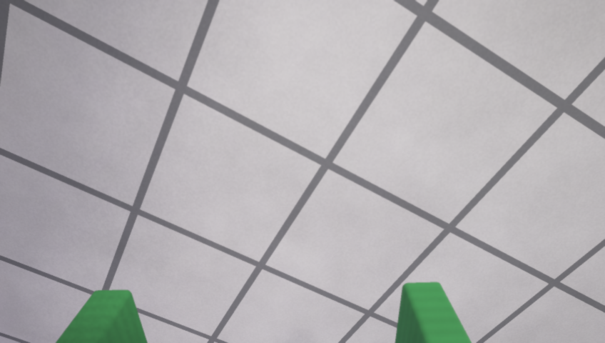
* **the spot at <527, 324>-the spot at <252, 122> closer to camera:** spot at <252, 122>
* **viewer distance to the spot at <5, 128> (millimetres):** 113
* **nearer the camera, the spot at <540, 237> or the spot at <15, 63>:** spot at <15, 63>
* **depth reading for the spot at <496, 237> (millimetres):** 125
